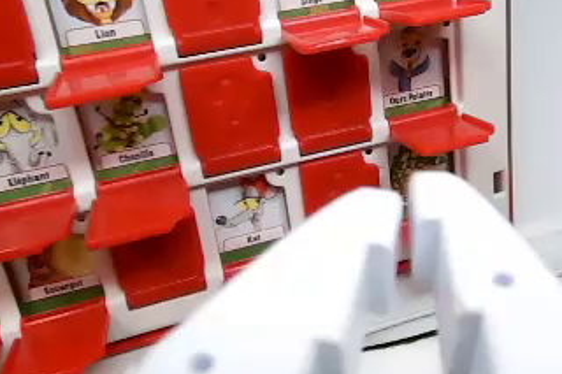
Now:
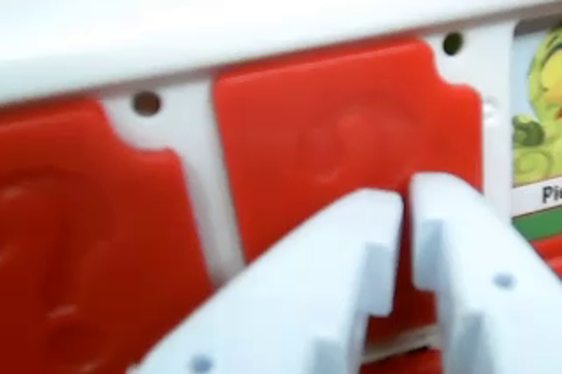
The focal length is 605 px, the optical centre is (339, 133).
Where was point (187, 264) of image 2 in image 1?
out of view
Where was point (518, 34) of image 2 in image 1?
out of view
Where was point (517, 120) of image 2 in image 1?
out of view
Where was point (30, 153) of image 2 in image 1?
out of view
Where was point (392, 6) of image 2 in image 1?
out of view
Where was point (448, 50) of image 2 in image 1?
out of view
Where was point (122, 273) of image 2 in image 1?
out of view
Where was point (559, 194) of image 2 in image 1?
out of view
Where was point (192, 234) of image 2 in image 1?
out of view
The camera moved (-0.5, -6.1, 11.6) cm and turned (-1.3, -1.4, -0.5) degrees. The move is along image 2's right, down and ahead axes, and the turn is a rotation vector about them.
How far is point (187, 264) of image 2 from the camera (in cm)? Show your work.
Match in image 1: out of view, so can't triangulate
Estimated depth ≈ 6.2 cm
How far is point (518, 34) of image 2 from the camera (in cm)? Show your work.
Match in image 1: out of view, so can't triangulate
Estimated depth ≈ 7.1 cm
